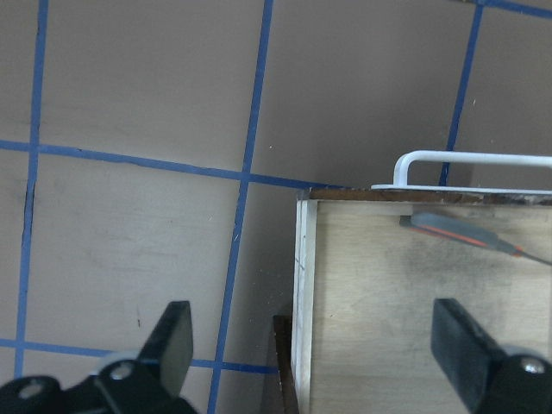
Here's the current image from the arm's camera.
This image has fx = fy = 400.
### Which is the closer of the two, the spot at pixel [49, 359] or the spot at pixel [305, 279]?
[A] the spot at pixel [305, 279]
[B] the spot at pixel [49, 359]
A

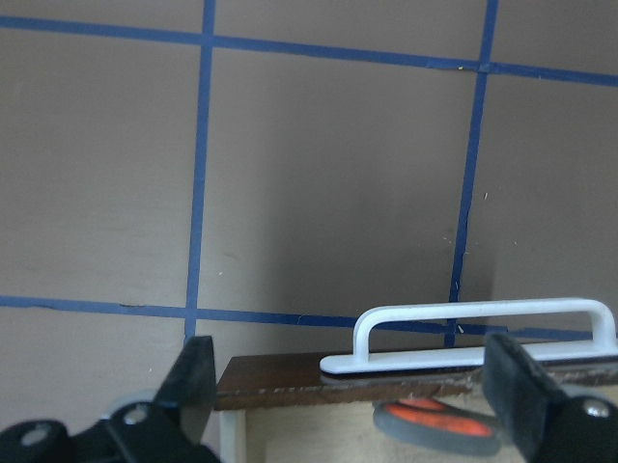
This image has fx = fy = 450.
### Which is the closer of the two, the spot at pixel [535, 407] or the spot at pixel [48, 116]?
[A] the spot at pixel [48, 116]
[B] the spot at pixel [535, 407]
B

